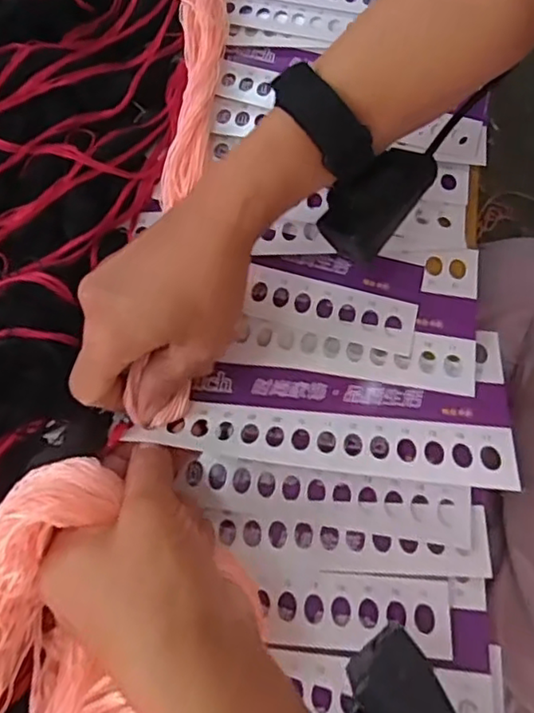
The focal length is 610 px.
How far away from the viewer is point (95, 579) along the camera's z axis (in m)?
0.290

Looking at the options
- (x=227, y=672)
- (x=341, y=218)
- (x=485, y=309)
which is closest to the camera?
(x=227, y=672)

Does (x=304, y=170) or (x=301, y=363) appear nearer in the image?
(x=304, y=170)

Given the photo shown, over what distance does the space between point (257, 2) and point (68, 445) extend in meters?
0.314

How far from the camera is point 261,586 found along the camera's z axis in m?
0.363

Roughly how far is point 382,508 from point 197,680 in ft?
0.428

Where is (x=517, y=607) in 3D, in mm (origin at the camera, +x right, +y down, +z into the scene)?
(150, 136, 429)

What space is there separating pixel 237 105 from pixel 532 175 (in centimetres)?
95.9

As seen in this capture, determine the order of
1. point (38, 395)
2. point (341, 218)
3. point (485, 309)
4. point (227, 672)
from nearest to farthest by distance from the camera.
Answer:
point (227, 672), point (341, 218), point (38, 395), point (485, 309)

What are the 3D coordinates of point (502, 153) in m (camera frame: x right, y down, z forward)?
(0.465, -0.397, 1.133)

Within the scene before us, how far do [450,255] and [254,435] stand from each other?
0.502 ft

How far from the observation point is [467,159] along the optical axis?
0.362m

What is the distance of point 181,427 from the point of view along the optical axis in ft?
1.168

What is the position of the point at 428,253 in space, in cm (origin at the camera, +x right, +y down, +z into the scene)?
(9.8, -6.5, 36.6)

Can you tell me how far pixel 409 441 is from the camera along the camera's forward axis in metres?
0.339

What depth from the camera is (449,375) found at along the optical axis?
0.352m

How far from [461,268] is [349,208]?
0.328 ft

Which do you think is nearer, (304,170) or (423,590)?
(304,170)

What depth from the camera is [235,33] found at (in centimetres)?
39.2

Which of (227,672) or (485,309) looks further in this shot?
(485,309)

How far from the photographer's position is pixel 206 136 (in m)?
0.376

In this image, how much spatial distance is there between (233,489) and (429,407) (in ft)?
0.375

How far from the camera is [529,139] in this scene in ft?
3.620
